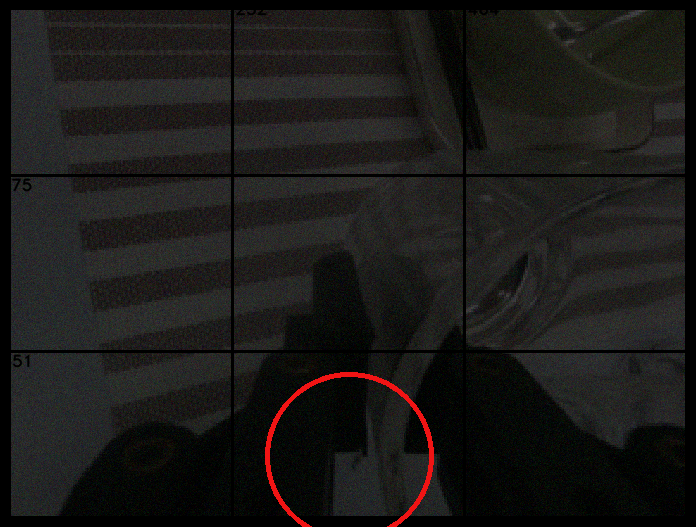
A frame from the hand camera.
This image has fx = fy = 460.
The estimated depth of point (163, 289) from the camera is 16.8 cm.
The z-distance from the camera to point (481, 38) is 20.4 cm.
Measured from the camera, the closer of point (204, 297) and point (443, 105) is point (204, 297).
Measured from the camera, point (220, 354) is 17.2 cm away.
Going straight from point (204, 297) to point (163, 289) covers 1.5 cm.
